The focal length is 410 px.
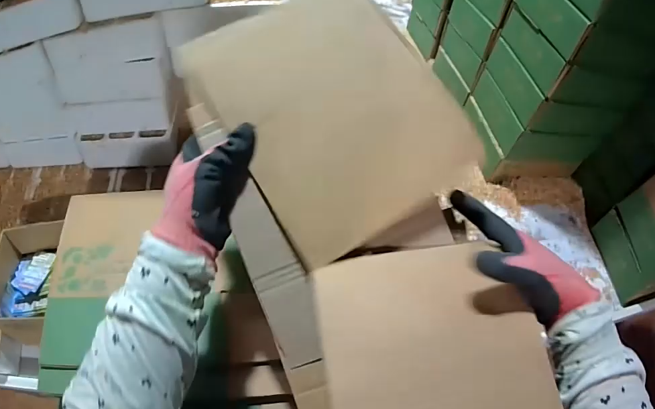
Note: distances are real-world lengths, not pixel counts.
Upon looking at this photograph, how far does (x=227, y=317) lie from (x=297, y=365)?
0.159m

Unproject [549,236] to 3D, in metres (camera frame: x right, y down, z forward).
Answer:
(0.491, 0.065, 0.821)

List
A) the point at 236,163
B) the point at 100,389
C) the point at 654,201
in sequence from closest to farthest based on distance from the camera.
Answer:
the point at 100,389 → the point at 236,163 → the point at 654,201

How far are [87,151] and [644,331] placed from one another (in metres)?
2.436

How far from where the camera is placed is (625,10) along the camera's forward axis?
477mm

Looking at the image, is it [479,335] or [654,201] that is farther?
[654,201]

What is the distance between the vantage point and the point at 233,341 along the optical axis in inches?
18.14

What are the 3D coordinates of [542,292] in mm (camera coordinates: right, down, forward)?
(184, 73, 314)

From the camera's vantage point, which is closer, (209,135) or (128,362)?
(128,362)

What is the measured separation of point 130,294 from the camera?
29.6 cm

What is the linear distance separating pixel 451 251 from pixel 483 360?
10.2 cm

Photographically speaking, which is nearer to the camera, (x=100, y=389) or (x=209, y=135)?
(x=100, y=389)

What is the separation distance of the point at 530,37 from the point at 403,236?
56.5 centimetres

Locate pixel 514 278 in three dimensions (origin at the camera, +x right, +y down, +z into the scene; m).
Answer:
(0.154, 0.059, 0.310)

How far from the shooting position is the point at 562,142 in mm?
764

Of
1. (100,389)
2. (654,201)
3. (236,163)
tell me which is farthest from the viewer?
(654,201)

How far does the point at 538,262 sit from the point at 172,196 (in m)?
0.312

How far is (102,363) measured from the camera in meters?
0.274

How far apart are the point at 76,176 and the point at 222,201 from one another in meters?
0.502

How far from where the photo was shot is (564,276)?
309mm

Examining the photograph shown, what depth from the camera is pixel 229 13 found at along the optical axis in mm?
531

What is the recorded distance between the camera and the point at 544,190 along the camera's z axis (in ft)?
2.885

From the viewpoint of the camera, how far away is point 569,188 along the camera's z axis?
2.900 ft
